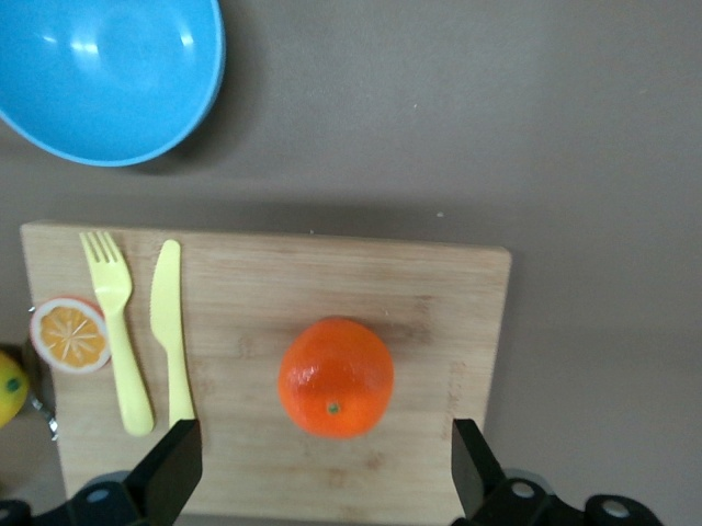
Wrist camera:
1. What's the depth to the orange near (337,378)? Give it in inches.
Roughly 9.8 inches.
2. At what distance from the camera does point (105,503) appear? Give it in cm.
Estimated at 10.0 centimetres.
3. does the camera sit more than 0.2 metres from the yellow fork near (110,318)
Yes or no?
yes
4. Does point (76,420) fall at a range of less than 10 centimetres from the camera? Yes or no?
no
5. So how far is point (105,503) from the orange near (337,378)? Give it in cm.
They're about 15.8 centimetres apart.
